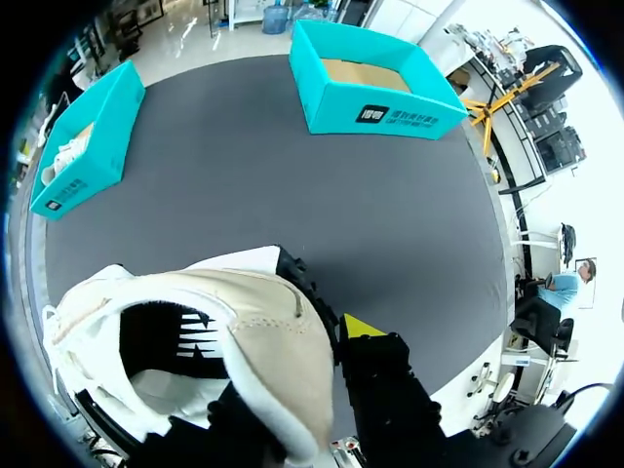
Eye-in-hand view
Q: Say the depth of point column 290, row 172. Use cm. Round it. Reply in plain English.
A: In camera coordinates, point column 290, row 172 has a depth of 35 centimetres.
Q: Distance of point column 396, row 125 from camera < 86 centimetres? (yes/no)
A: yes
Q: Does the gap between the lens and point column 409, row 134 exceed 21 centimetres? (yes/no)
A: yes
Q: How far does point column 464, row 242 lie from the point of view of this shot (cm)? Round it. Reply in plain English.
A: The distance from the camera to point column 464, row 242 is 44 centimetres.
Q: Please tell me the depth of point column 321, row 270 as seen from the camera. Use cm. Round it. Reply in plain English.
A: Seen from the camera, point column 321, row 270 lies at a depth of 34 centimetres.
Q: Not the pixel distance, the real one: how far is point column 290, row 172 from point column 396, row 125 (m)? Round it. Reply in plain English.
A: In the real scene, point column 290, row 172 and point column 396, row 125 are separated by 0.25 metres, point to point.
